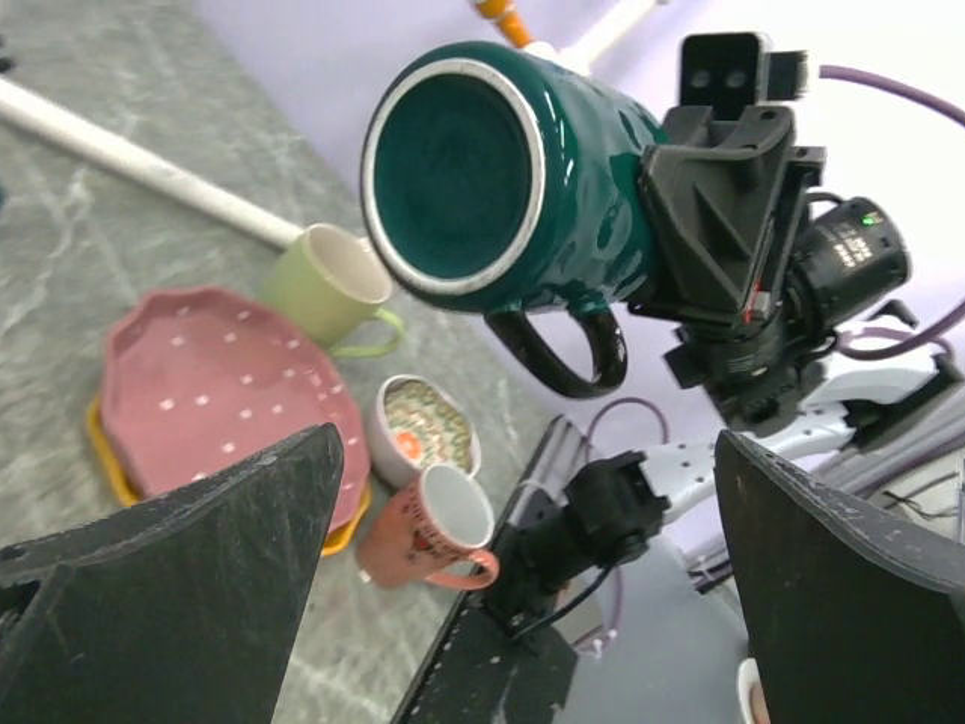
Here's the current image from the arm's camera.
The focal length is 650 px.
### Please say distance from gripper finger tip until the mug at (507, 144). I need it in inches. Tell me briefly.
Approximately 3.6 in.

